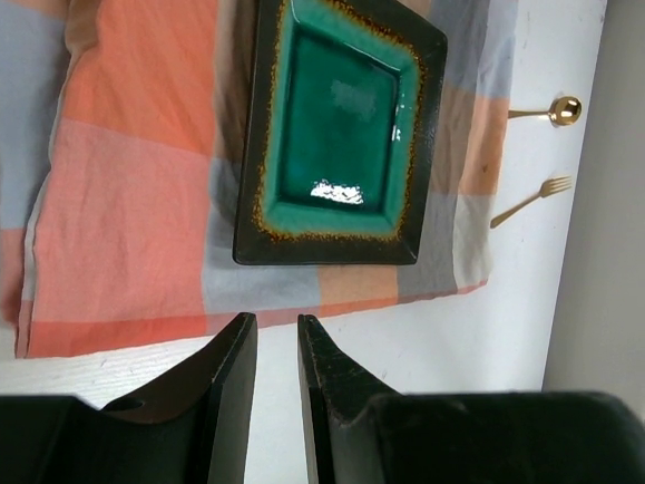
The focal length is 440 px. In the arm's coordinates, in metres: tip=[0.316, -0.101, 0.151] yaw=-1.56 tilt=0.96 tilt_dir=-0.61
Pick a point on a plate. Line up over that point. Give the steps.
Plate: pixel (347, 84)
Where the gripper would land: (132, 274)
Offset right in the image ~ 0.170 m
Offset up in the image ~ 0.130 m
Image right, in the arm's axes = (cos(yaw), sin(yaw)) = (cos(-1.56), sin(-1.56)) = (0.011, -1.000)
Image up, in the arm's axes = (-sin(yaw), cos(yaw)) = (1.000, 0.011)
Move = offset right * image right + offset up * image up = 0.170 * (0.011, -1.000) + 0.130 * (1.000, 0.011) = (0.132, -0.169) m
Goal = tip + move = (0.316, -0.101) + (0.132, -0.169) = (0.448, -0.270) m
Length of the move = sqrt(0.132**2 + (-0.169)**2) = 0.214 m
Already lined up (within 0.02 m)? 0.214 >= 0.02, so no
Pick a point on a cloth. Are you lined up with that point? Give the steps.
Cloth: pixel (121, 95)
Where the gripper would land: (132, 274)
Offset right in the image ~ -0.003 m
Offset up in the image ~ 0.097 m
Image right, in the arm's axes = (cos(yaw), sin(yaw)) = (cos(-1.56), sin(-1.56)) = (0.011, -1.000)
Image up, in the arm's axes = (-sin(yaw), cos(yaw)) = (1.000, 0.011)
Move = offset right * image right + offset up * image up = -0.003 * (0.011, -1.000) + 0.097 * (1.000, 0.011) = (0.097, 0.004) m
Goal = tip + move = (0.316, -0.101) + (0.097, 0.004) = (0.413, -0.097) m
Length of the move = sqrt(0.097**2 + 0.004**2) = 0.097 m
Lined up (within 0.02 m)? 0.097 >= 0.02, so no
